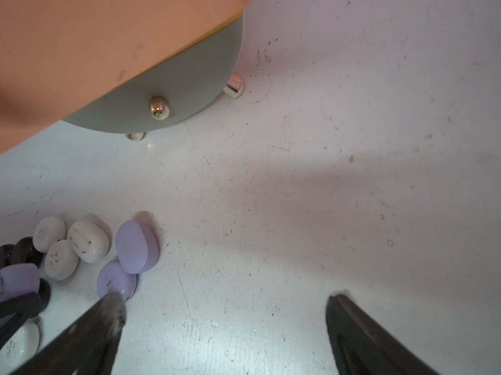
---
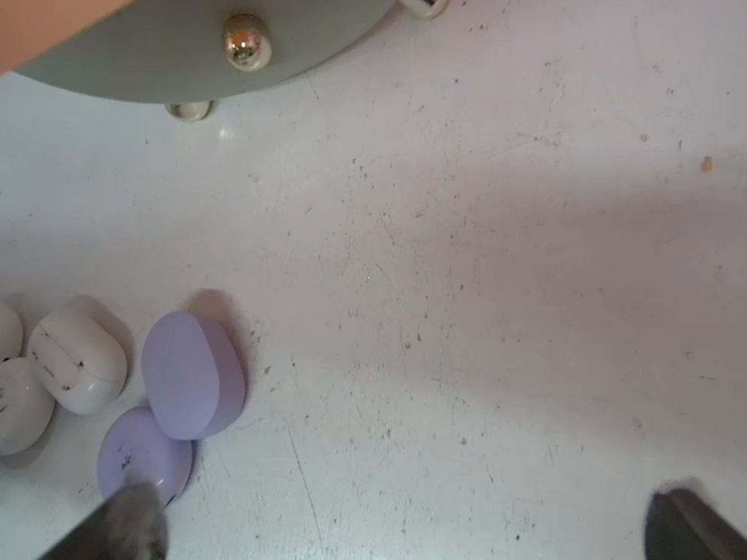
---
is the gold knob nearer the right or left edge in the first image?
left
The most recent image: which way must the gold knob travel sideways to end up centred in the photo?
right
